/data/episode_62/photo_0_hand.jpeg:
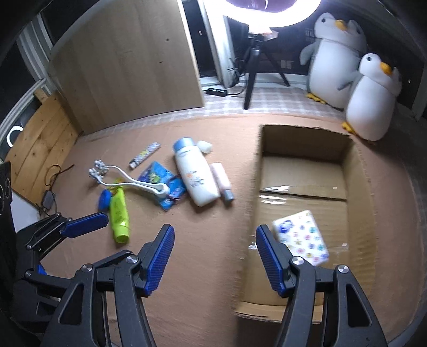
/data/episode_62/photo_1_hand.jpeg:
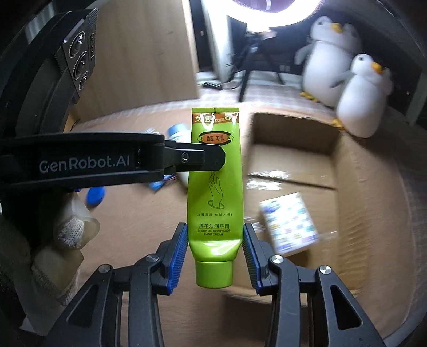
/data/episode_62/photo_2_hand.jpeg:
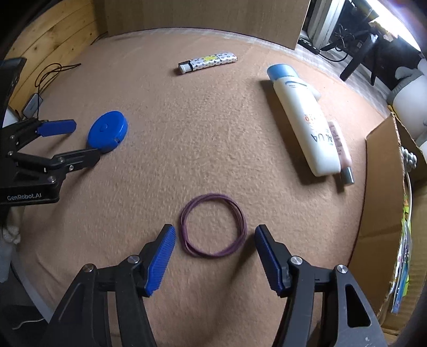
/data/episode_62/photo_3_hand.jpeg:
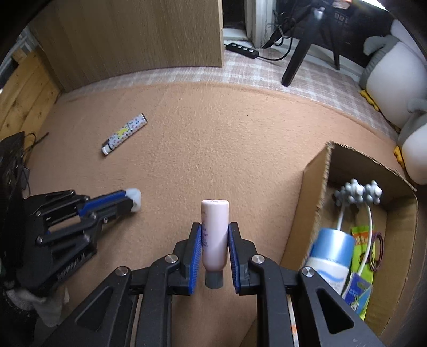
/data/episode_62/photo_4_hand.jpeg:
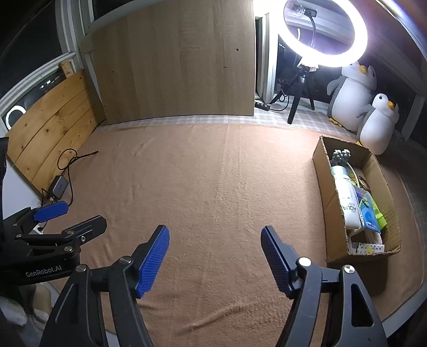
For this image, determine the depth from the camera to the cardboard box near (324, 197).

Roughly 25.9cm

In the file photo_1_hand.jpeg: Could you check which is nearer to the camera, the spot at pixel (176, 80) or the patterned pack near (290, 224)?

The patterned pack near (290, 224)

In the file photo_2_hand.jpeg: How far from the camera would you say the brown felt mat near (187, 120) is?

Roughly 15.7cm

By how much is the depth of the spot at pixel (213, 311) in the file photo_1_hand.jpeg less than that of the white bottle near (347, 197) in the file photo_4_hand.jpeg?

4.6cm

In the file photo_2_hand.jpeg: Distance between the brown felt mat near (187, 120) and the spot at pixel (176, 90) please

Roughly 5.3cm

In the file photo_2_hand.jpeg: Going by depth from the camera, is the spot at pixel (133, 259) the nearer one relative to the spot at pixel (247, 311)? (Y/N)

Y

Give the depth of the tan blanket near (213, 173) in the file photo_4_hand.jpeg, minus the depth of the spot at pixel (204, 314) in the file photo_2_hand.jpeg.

22.8cm

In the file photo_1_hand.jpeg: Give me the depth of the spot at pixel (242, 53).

Roughly 34.9cm

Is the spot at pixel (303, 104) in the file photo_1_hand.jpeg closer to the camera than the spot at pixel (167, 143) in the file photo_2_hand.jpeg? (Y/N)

N

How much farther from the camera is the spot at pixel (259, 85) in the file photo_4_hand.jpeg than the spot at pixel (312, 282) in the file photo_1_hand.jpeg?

43.4cm

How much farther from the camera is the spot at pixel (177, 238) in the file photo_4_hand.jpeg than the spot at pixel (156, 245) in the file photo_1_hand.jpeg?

3.7cm

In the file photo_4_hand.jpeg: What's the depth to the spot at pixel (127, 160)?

Roughly 38.3cm

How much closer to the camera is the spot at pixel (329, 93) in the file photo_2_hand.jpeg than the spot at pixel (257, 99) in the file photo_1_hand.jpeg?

19.8cm

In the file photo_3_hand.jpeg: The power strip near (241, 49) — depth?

Roughly 24.3cm

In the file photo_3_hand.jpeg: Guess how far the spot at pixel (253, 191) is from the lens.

Roughly 17.5cm

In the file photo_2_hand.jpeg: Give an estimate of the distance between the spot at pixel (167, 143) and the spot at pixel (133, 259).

Roughly 10.9cm

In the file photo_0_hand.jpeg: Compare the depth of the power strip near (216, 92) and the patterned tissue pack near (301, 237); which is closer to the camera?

The patterned tissue pack

